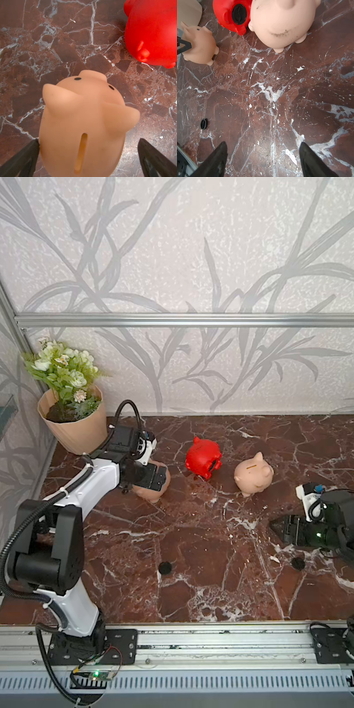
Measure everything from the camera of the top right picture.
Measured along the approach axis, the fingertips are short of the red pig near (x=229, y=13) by 238 millimeters.
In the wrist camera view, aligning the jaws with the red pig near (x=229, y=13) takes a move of 84 millimeters to the left and 134 millimeters up.
